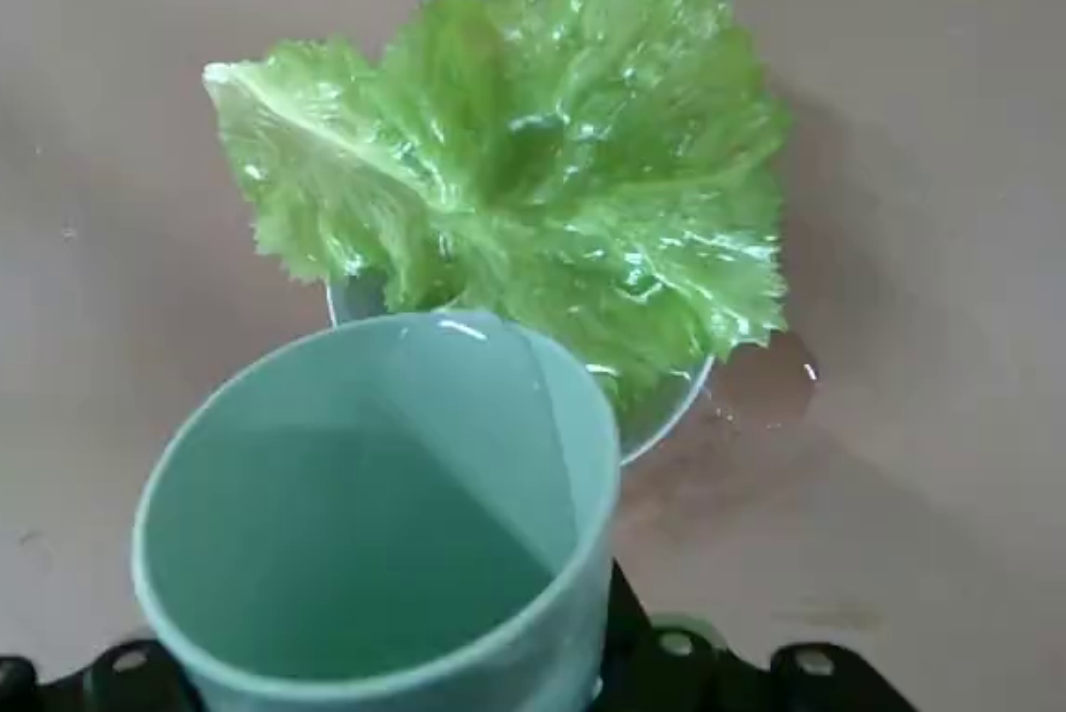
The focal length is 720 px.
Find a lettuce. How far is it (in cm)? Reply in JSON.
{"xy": [545, 158], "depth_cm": 17.8}
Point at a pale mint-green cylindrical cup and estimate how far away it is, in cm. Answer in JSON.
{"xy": [374, 544], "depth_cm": 15.2}
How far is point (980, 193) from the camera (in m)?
0.188
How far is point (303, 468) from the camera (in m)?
0.140
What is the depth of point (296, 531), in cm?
14.0
